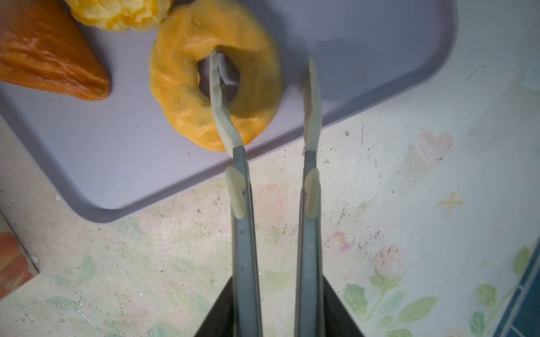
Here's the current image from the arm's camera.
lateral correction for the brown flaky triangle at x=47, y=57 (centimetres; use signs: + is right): -16.0
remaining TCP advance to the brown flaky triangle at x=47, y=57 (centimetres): 9.8
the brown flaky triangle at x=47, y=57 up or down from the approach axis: up
